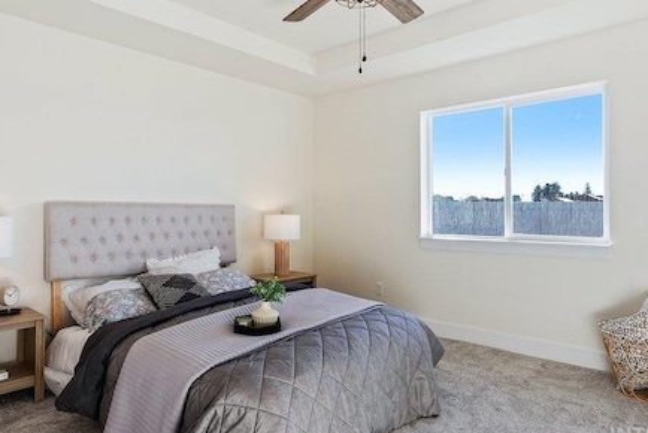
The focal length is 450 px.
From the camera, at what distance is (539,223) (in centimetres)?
385

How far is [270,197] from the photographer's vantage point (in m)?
4.91

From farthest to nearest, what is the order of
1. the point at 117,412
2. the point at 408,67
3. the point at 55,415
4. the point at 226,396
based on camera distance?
the point at 408,67 → the point at 55,415 → the point at 117,412 → the point at 226,396

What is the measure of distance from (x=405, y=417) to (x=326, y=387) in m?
0.70

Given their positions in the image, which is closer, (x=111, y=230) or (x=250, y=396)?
(x=250, y=396)

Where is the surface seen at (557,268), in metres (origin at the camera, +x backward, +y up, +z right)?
(-3.66, -0.40, 1.85)

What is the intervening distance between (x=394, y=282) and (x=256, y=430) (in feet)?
9.75

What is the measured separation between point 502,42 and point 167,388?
11.0 ft

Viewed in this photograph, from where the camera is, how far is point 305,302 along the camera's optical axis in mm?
3080

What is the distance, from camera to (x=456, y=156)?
4.35 meters

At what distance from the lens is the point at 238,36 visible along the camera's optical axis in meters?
3.70

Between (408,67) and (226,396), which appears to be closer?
(226,396)

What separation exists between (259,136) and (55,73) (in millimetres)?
1976

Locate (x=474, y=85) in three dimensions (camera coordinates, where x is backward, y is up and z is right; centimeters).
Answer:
(-404, 117, 134)

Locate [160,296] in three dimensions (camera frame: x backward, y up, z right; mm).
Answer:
(-3115, -542, -1121)

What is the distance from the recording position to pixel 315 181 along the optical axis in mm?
5330

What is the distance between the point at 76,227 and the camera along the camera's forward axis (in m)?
3.33

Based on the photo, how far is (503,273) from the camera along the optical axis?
394 cm

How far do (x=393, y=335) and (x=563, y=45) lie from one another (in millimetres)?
2653

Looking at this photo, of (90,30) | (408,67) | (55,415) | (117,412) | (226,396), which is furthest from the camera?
(408,67)

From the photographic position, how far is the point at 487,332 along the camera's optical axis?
13.3ft

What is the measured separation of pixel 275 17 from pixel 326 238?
2540 millimetres

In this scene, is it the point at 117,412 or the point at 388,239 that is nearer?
the point at 117,412
